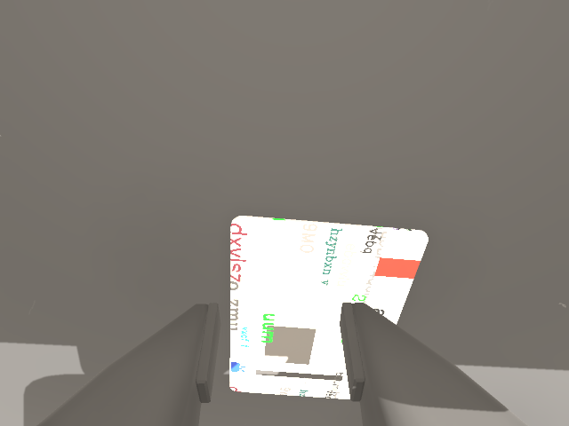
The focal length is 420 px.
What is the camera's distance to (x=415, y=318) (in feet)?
0.445

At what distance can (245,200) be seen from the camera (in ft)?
0.358

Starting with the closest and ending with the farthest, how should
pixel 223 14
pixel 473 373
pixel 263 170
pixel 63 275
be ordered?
pixel 223 14 → pixel 263 170 → pixel 63 275 → pixel 473 373

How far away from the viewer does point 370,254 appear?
0.388ft

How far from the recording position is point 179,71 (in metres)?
0.090

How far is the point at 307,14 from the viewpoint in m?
0.082

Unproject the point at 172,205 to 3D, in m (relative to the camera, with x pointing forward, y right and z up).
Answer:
(0.111, -0.030, 0.002)

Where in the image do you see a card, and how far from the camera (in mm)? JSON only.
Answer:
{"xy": [307, 297], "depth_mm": 130}

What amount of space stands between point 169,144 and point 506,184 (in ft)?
0.273

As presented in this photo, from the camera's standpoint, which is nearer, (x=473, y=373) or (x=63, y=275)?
(x=63, y=275)

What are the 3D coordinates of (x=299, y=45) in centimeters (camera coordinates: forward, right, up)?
(8.6, 0.3, 3.4)

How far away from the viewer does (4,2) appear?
82 mm

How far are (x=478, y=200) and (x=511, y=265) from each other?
0.028 meters

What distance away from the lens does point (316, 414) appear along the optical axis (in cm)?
17.3

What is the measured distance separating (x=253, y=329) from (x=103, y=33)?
97 mm

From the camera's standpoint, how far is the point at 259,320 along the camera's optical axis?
0.450 ft

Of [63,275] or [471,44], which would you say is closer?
[471,44]
